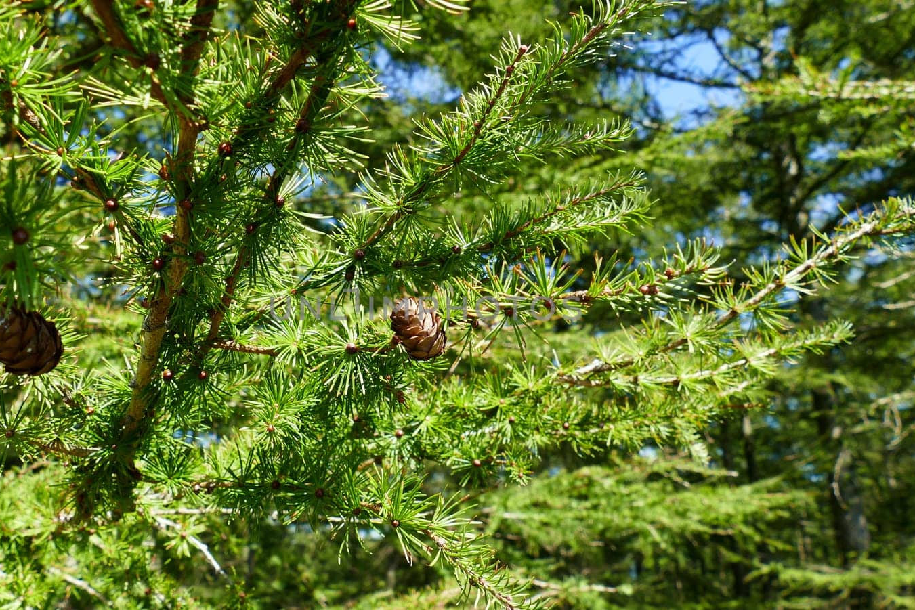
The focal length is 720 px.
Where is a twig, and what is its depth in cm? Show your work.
Location: (195, 543)
Endpoints: (154, 514), (233, 581)
Span in the image = sqrt((233 - 154)**2 + (581 - 514)**2) = 104 px
Real span ~ 5.8 cm
Depth = focal length * real span / span in the image = 720 * 5.8 / 104 = 40.2 cm
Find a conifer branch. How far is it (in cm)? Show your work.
Location: (278, 175)
Endpoints: (200, 360), (350, 3)
Span in the image = sqrt((350 - 200)**2 + (360 - 3)**2) = 387 px
Real span ~ 13.3 cm
Depth = focal length * real span / span in the image = 720 * 13.3 / 387 = 24.7 cm
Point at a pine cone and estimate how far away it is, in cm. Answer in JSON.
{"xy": [19, 339], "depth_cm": 22.2}
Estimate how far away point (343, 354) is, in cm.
26.9
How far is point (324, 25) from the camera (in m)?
0.22
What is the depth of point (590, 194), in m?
0.30
